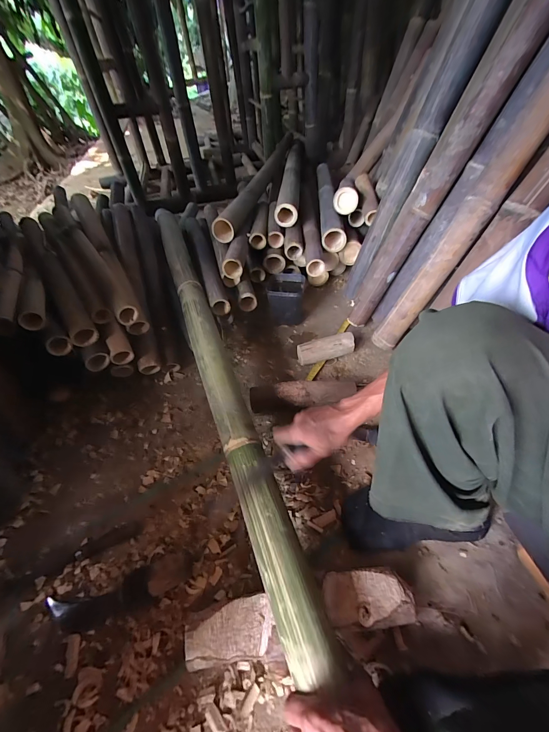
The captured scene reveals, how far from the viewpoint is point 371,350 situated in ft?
2.796

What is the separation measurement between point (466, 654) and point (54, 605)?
638 millimetres

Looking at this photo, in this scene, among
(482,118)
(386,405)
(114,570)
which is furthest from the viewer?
(482,118)

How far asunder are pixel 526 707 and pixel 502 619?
185mm

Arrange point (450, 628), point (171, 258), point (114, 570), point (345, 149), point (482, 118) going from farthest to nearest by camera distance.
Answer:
point (345, 149) > point (171, 258) > point (482, 118) > point (114, 570) > point (450, 628)

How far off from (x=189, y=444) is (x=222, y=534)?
0.220 meters

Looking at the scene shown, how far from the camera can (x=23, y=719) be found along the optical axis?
419mm

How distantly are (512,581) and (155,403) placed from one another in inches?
30.97

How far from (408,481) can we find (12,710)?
636mm

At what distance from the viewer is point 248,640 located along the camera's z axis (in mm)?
429

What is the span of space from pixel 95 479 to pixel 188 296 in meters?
0.473

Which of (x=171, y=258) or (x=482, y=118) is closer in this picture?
(x=482, y=118)

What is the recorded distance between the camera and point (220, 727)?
0.403 metres

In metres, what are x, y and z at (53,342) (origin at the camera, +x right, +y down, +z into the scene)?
(-0.480, -0.051, 0.663)

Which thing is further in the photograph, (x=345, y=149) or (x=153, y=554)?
(x=345, y=149)

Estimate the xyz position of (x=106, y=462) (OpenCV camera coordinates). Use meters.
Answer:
(-0.376, 0.216, 0.682)

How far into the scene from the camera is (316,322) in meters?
0.956

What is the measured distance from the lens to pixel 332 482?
2.031 feet

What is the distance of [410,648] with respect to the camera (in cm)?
43.5

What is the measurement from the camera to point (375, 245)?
88.1 cm

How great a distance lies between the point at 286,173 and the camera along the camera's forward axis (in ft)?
4.197

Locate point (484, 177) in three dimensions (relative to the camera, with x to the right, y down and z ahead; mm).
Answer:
(409, -366, 594)

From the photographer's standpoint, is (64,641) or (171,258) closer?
(64,641)
